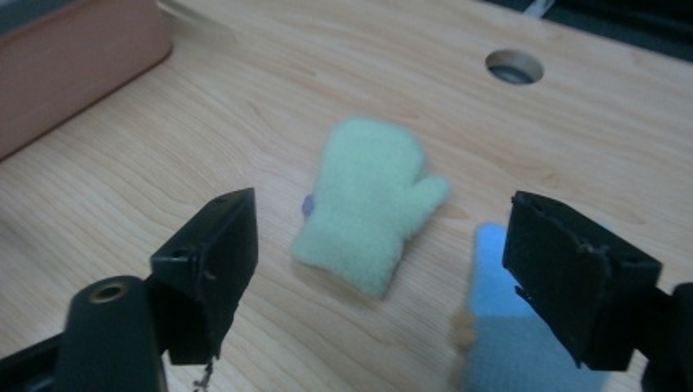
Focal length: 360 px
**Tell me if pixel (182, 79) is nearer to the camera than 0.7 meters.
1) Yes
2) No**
1

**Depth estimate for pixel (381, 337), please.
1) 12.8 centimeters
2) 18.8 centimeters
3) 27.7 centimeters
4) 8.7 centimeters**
2

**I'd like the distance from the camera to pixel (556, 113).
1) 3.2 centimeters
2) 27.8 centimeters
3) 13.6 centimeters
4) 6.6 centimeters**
2

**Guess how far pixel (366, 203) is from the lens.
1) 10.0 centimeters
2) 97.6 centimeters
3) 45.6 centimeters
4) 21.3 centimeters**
4

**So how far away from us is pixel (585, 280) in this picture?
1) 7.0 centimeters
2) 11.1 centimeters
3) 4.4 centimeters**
1

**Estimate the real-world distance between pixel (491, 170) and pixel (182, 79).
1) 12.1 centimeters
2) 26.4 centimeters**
2

